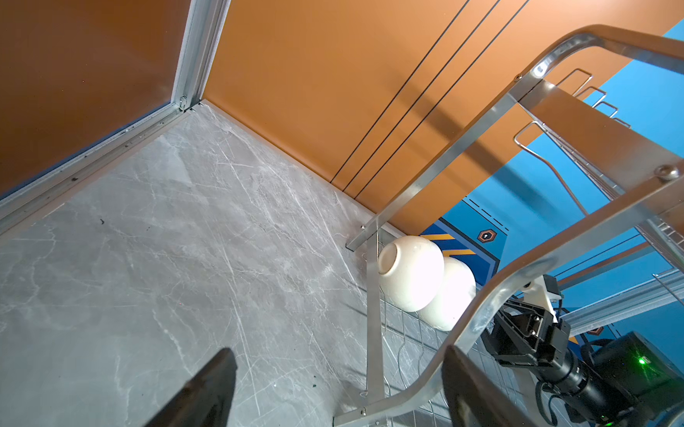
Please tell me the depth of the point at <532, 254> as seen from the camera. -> That's 7.7 in.
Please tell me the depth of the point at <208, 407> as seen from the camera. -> That's 3.0 in.
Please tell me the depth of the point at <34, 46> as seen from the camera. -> That's 8.9 in.
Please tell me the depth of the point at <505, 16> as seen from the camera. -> That's 16.3 in.
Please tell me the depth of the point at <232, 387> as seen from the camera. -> That's 3.6 in.
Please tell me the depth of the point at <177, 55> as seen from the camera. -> That's 17.4 in.
